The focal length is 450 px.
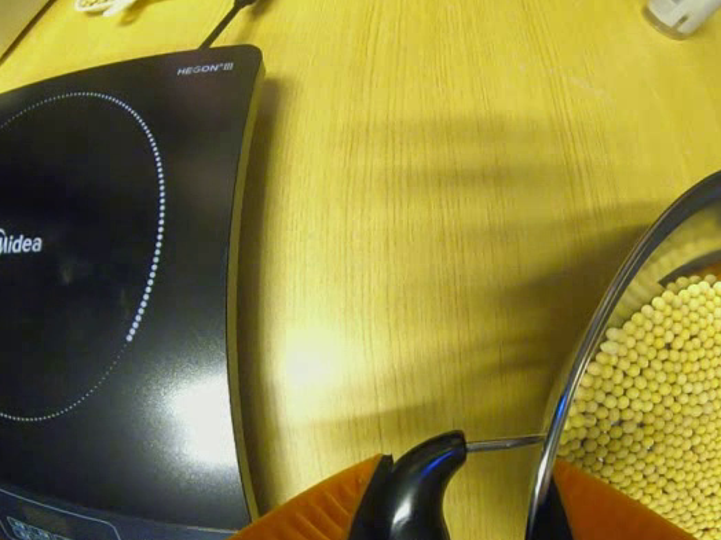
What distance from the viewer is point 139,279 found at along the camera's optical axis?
7.48 inches

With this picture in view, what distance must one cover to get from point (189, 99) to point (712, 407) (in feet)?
1.095

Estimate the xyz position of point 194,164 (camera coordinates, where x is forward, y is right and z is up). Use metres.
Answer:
(0.204, -0.085, 0.059)

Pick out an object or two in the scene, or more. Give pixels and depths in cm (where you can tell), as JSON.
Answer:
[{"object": "wooden table", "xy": [434, 165], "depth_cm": 25.6}, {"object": "black induction cooktop", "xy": [79, 287]}]

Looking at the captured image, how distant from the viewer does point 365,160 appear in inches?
10.09

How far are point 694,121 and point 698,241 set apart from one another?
21.7 cm

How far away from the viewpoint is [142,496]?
16.7 centimetres

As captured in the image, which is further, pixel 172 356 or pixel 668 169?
pixel 668 169

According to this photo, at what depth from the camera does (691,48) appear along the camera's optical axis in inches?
11.94

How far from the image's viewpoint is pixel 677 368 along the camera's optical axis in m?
0.168

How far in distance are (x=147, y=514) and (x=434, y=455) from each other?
6.16 inches

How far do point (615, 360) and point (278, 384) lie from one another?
169 mm

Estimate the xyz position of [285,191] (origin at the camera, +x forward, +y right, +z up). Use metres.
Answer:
(0.251, -0.045, 0.051)

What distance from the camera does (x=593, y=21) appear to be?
11.78 inches

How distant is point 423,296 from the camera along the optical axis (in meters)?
0.236

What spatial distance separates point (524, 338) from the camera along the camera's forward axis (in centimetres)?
23.0

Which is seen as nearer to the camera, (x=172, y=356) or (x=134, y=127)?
(x=172, y=356)

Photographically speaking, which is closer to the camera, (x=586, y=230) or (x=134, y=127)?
(x=134, y=127)
